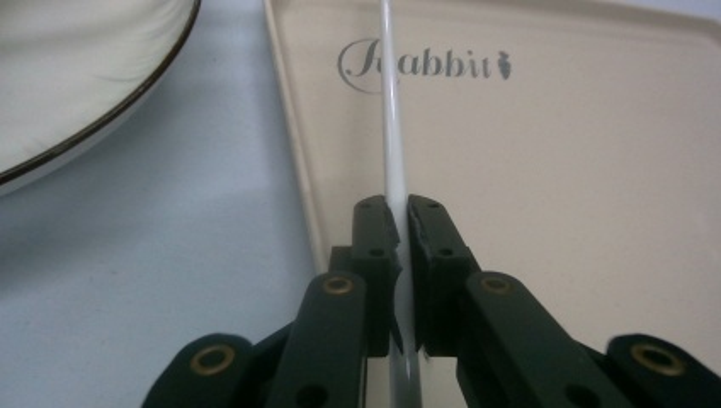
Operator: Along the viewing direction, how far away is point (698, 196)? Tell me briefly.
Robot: The camera sees point (698, 196) at a depth of 0.21m.
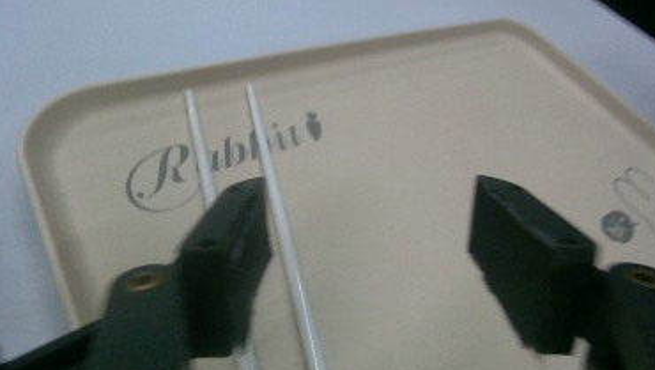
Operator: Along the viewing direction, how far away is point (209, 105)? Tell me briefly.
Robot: The camera sees point (209, 105) at a depth of 0.20m.
